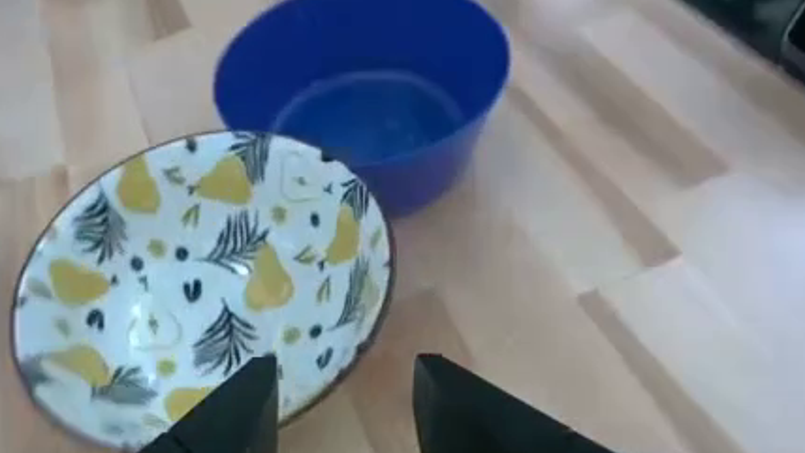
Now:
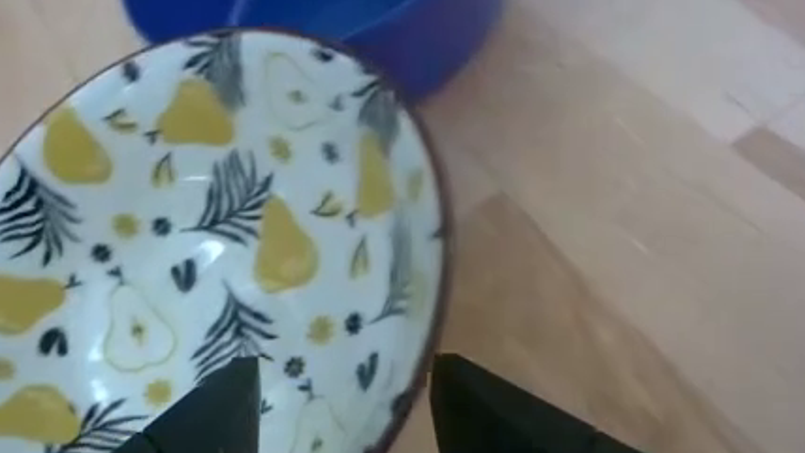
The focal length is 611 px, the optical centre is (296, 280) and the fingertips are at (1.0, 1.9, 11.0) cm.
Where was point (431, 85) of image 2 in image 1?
[404, 211]
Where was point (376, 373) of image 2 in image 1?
[329, 361]
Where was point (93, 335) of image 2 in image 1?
[122, 320]
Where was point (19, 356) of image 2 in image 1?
[74, 322]
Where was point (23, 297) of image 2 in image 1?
[81, 282]
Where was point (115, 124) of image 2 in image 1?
[170, 177]
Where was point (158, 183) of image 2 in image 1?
[187, 222]
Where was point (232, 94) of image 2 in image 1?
[255, 172]
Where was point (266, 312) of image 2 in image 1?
[250, 322]
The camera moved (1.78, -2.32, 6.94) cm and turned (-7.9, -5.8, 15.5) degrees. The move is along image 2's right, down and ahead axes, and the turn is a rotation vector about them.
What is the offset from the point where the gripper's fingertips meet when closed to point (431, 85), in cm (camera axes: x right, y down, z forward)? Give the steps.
Match in image 1: (404, 211)
Lens distortion: small
Without the rotation = (404, 211) rotated by (7.9, 5.8, -15.5) degrees = (437, 86)
Shift in x = 437 - 431 = 6 px, too small to triangulate
Estimated depth ≈ 17.2 cm
Right of the camera = (x - centre x) · depth / focal length = (431 - 296) · 17.2 / 611 = 3.8 cm
Down from the camera = (y - centre y) · depth / focal length = (85 - 280) · 17.2 / 611 = -5.5 cm
From the fingertips = (right, down, depth) - fingertips = (3.8, -5.5, 17.2) - (1.0, 1.9, 11.0) = (2.8, -7.4, 6.2) cm
Between the fingers? no
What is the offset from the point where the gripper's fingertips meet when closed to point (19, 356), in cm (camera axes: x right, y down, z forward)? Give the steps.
Match in image 1: (74, 322)
Lens distortion: small
Without the rotation = (74, 322) rotated by (7.9, 5.8, -15.5) degrees = (150, 286)
Shift in x = 150 - 19 = 131 px
Pixels from centre = 150 - 296 = -146 px
Depth = (focal length · move right - pixels from centre · move ahead) / shift = (611 · 1.78 - (-146) · 6.94) / 131 = (1087.58 - (-1013.24)) / 131 = 2100.82 / 131 = 16.0 cm
Right of the camera = (x - centre x) · depth / focal length = (19 - 296) · 16.0 / 611 = -7.3 cm
Down from the camera = (y - centre y) · depth / focal length = (356 - 280) · 16.0 / 611 = 2.0 cm
From the fingertips = (right, down, depth) - fingertips = (-7.3, 2.0, 16.0) - (1.0, 1.9, 11.0) = (-8.3, 0.1, 5.0) cm
Between the fingers? no
